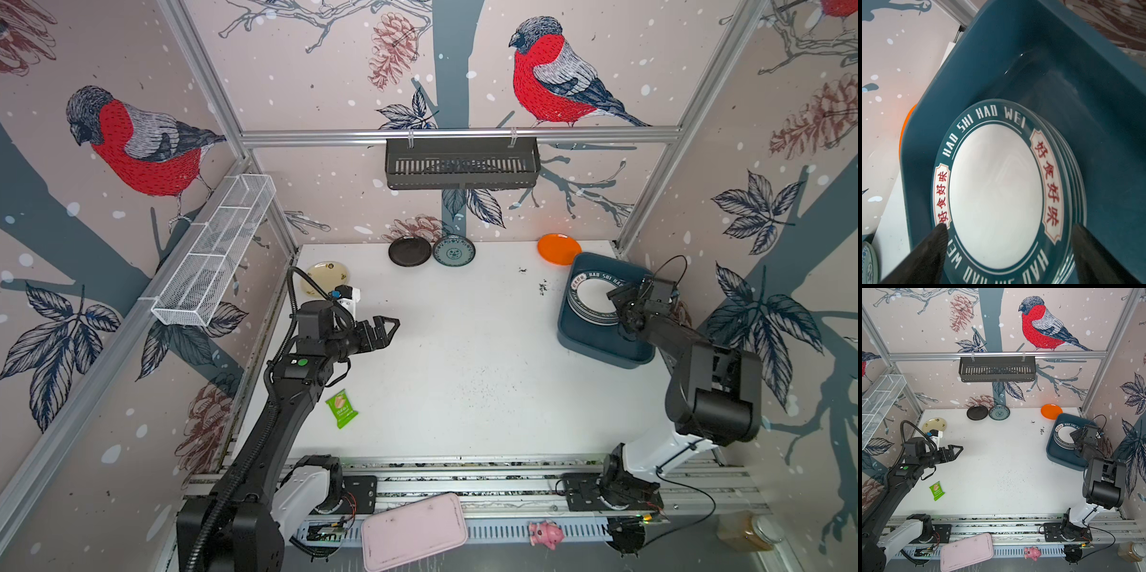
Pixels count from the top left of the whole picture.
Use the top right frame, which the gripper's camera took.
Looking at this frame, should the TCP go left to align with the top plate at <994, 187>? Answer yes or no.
yes

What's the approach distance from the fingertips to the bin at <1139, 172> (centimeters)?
3.8

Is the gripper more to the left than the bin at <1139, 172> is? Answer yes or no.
yes

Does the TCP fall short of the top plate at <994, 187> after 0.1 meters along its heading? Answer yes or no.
no

